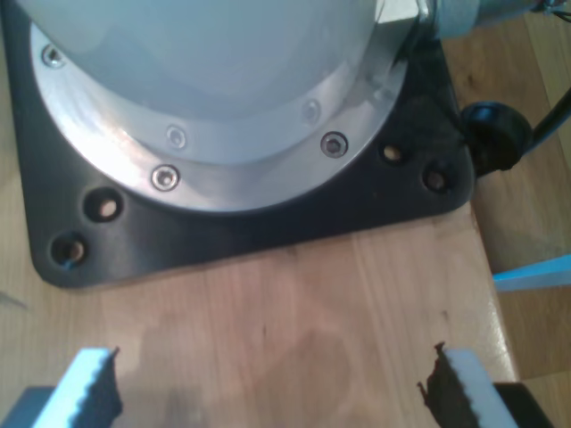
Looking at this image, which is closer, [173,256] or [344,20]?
[344,20]

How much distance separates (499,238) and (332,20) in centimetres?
103.5

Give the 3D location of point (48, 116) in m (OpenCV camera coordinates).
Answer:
(-0.078, -0.033, 0.181)

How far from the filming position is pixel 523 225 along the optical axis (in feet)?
3.415

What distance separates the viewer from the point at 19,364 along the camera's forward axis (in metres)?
0.173

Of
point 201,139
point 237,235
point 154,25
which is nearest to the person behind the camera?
point 154,25

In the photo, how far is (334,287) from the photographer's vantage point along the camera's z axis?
180 millimetres

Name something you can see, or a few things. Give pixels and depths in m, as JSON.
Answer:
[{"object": "wooden board", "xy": [294, 304], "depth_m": 0.179}, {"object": "black base plate", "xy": [260, 227], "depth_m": 0.168}, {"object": "bolted metal flange", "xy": [224, 174], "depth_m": 0.148}]

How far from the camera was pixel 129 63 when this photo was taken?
8.6 centimetres

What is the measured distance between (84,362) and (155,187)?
61 millimetres

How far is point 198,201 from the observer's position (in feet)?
0.535

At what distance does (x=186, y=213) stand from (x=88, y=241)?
0.034 m

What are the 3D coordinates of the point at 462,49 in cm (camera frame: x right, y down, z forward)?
(34.7, -33.2, 108.1)

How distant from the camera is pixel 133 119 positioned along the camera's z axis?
0.380ft

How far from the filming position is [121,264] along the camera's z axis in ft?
0.572

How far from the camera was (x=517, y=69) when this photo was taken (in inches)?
42.40

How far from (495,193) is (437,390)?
1.000 metres

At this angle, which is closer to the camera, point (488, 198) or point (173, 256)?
point (173, 256)
